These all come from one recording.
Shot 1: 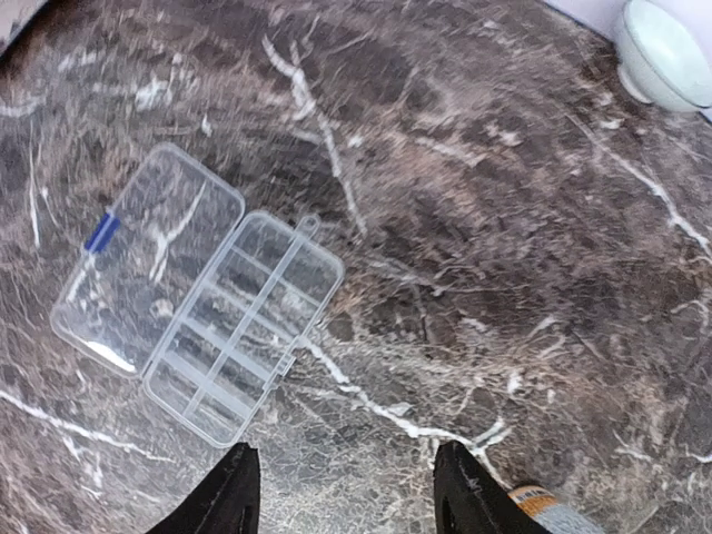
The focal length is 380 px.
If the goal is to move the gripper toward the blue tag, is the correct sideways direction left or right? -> Left
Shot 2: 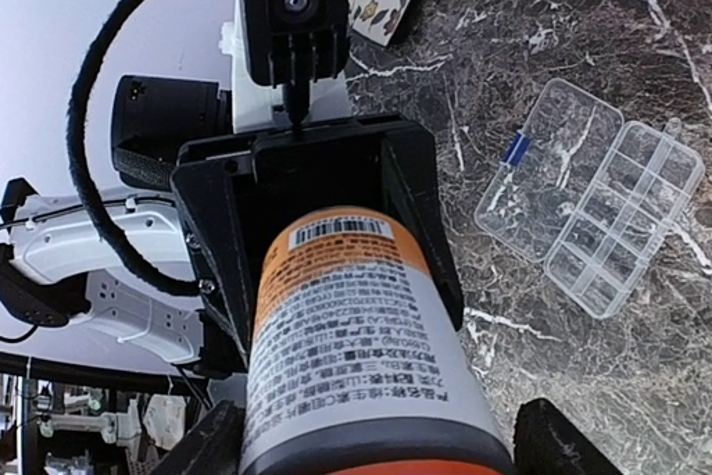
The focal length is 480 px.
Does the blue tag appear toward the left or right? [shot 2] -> Right
